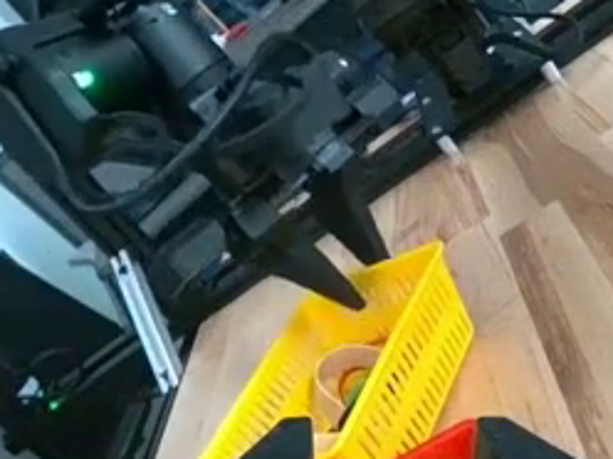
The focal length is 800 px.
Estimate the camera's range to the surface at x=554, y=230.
19.2 inches
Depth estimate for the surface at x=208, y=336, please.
30.5 inches
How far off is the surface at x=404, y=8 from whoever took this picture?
26.5 inches
